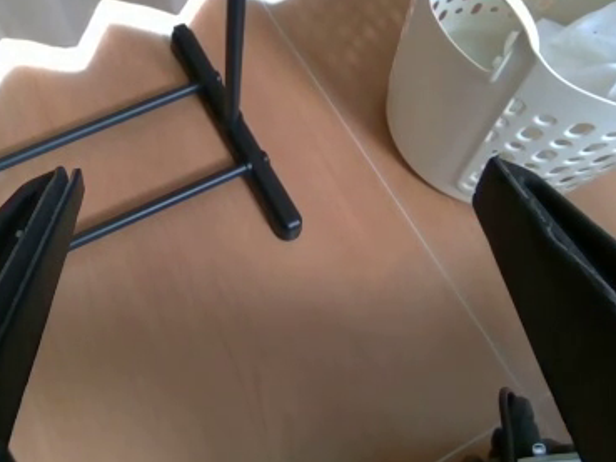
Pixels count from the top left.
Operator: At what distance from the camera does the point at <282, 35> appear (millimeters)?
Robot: About 974 millimeters
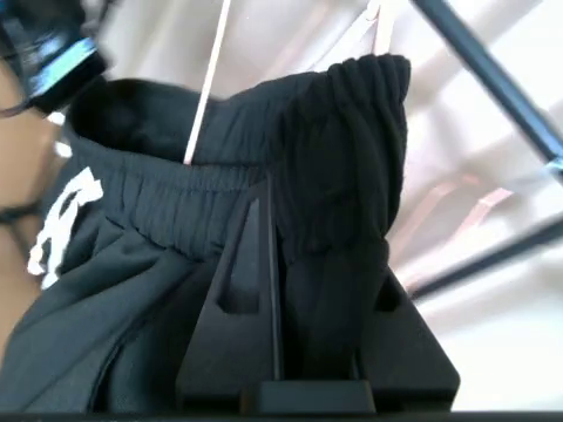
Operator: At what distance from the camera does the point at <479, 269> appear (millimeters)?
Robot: About 490 millimeters
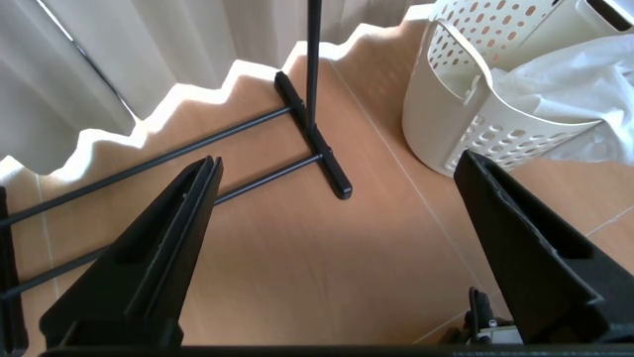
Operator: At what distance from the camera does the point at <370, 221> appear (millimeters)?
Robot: About 798 millimeters
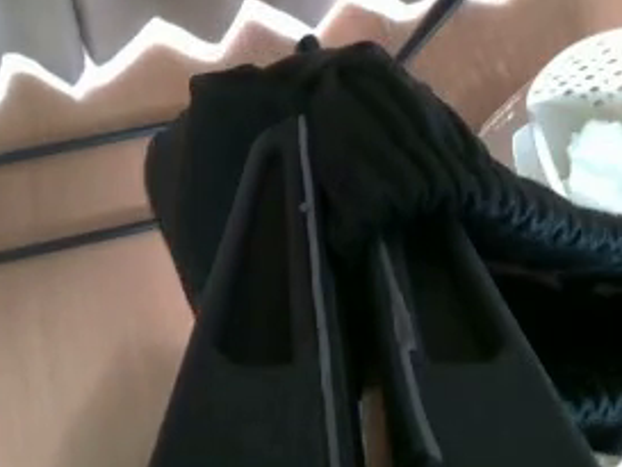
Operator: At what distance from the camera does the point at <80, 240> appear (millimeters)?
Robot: About 1268 millimeters
